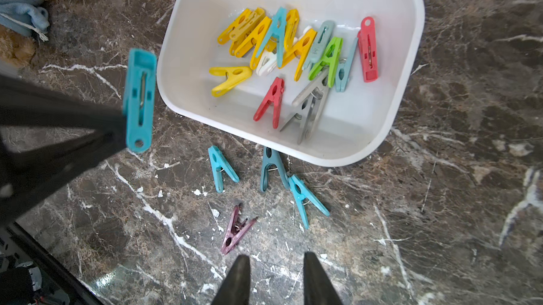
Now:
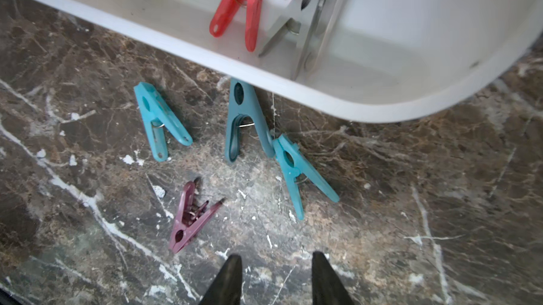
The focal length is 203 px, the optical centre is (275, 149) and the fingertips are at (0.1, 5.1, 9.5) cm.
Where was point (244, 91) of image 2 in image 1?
[271, 150]
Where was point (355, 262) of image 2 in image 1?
[344, 259]
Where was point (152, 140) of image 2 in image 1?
[216, 179]
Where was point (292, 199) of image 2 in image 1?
[301, 216]
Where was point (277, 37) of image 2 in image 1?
[290, 121]
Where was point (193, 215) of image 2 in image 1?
[237, 228]
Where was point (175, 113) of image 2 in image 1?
[229, 163]
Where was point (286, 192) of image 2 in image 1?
[297, 211]
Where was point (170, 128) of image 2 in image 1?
[228, 171]
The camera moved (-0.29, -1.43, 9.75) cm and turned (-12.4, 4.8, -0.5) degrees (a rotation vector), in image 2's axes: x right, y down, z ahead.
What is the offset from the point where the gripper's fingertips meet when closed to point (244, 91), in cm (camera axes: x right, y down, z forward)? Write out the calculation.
Match in image 1: (271, 150)
Lens distortion: small, but non-square pixels can throw off triangulation
Depth by eye ≈ 13.3 cm
Right of the camera ≈ -2.0 cm
Down from the camera ≈ -3.6 cm
Offset = (right, down, depth) - fingertips = (-2.0, -3.6, 13.3) - (0.1, 5.1, 9.5) = (-2.1, -8.7, 3.8) cm
Would the fingertips close on that exact spot? no
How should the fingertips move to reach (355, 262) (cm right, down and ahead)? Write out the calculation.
Match in image 1: (344, 259)
Lens distortion: small
With the camera's turn undone = (344, 259) rotated by (12.4, -4.8, 0.5) degrees = (320, 206)
Parallax in y = 206 - 262 = -56 px
Pixels from centre = 206 - 149 = 57 px
Depth = (focal length * move down - pixels from centre * move ahead) / parallax = (203 * (-1.43) - 57 * 9.75) / (-56) = (-290.29 - 555.75) / (-56) = -846.04 / (-56) = 15.1 cm
Right of the camera ≈ 6.0 cm
Down from the camera ≈ 7.9 cm
Offset = (right, down, depth) - fingertips = (6.0, 7.9, 15.1) - (0.1, 5.1, 9.5) = (5.9, 2.8, 5.6) cm
Would the fingertips close on that exact spot? no
